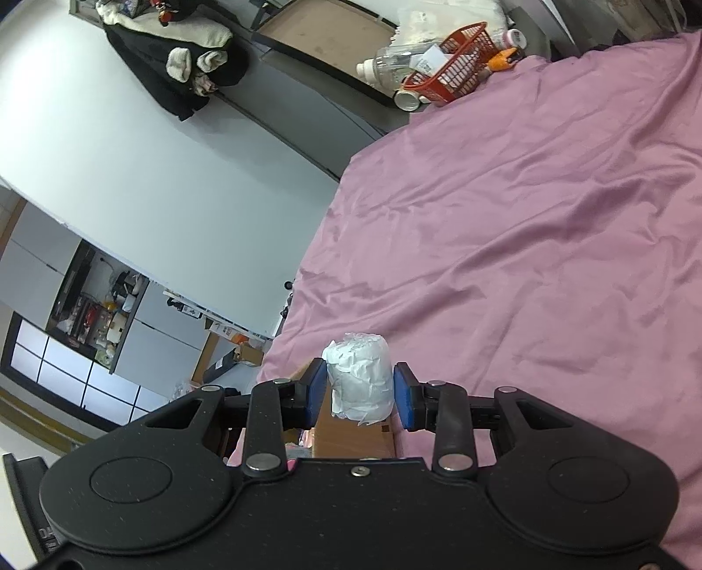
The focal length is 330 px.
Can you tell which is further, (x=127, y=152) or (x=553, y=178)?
(x=127, y=152)

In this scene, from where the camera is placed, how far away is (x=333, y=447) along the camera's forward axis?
0.23 metres

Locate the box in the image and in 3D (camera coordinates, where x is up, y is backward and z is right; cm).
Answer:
(351,432), at (-11.9, -25.3, -0.7)

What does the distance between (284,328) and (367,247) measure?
0.735 ft

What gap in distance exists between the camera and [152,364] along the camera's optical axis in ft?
6.86

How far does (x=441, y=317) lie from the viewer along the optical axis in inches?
12.19

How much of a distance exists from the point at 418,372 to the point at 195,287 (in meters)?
1.27

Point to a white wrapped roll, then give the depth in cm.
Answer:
(360,377), 13.1 cm

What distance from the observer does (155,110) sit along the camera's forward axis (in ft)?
3.62

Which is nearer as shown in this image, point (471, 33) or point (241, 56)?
point (471, 33)

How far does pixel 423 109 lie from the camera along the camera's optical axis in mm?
664

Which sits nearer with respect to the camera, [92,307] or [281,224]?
[281,224]

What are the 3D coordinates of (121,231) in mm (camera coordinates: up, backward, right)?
(243, -1093, -1004)

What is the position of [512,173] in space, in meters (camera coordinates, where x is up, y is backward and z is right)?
(0.125, -0.311, 0.164)

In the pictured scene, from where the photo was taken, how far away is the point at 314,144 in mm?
1481

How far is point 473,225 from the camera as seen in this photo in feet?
1.09

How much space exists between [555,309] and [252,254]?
1401 millimetres

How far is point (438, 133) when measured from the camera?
1.510 feet

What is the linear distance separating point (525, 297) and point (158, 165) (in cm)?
147.4
